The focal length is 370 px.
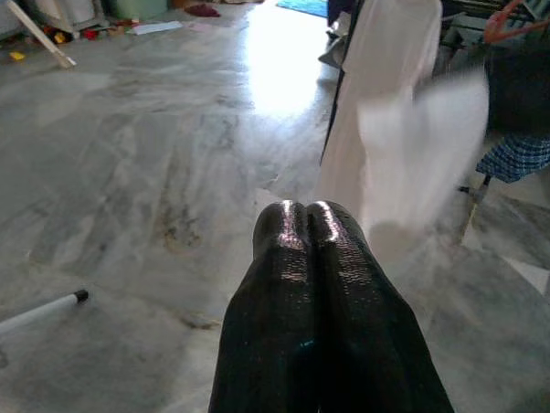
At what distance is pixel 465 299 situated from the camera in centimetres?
101.8

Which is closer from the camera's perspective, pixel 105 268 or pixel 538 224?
pixel 105 268

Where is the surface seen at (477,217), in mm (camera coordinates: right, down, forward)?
(686, 39, 1225)

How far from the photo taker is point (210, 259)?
1.013 metres

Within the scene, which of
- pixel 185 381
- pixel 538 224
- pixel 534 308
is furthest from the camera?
pixel 538 224

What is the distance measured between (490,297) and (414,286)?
0.709 ft

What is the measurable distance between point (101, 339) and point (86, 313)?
79mm

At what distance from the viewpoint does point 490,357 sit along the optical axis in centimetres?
90.8

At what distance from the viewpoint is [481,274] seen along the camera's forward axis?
107.4cm

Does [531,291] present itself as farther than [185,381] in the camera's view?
Yes

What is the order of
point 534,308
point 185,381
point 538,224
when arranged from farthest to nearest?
point 538,224
point 534,308
point 185,381

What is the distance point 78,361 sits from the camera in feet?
2.690

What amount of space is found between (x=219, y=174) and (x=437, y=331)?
80.4cm

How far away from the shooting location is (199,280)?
967 millimetres

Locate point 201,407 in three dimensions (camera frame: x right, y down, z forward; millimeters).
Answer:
(-156, 426, 784)

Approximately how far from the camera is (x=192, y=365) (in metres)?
0.835

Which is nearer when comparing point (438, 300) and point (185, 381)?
point (185, 381)

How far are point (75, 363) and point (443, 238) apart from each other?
1066 millimetres

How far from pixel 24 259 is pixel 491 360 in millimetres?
1217

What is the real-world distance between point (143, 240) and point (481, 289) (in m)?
0.971

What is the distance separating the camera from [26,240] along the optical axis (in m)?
0.997

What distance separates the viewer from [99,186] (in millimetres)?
1153

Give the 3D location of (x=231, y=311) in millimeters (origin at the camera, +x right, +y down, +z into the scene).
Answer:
(-7, 18, 63)
